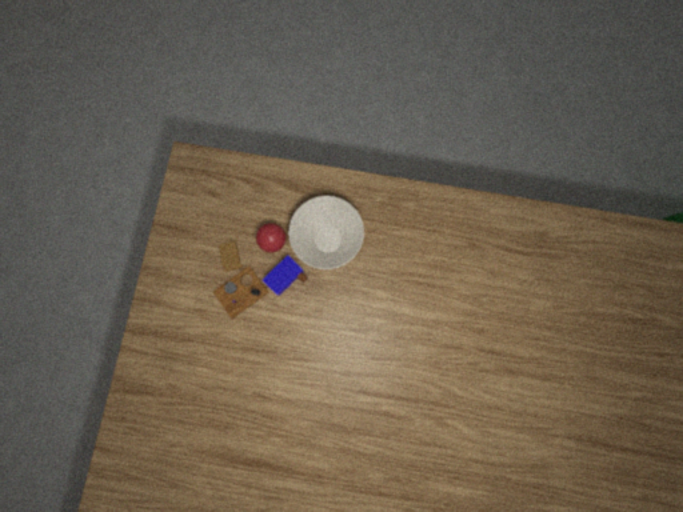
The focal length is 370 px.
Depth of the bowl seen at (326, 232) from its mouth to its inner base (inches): 3.0
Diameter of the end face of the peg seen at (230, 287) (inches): 1.0
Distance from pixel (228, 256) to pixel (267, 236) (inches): 4.6
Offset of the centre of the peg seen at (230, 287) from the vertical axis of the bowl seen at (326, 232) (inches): 9.4
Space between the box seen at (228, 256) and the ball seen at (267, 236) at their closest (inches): 2.1
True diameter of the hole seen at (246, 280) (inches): 1.1
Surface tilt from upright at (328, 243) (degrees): 89
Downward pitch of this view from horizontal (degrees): 81
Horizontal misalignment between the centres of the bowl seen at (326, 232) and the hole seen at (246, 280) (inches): 8.0
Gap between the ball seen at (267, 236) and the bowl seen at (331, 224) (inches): 1.2
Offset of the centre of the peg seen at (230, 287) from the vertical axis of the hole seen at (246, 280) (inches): 1.4
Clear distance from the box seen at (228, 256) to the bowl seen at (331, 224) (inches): 5.7
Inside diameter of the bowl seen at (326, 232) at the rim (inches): 6.0
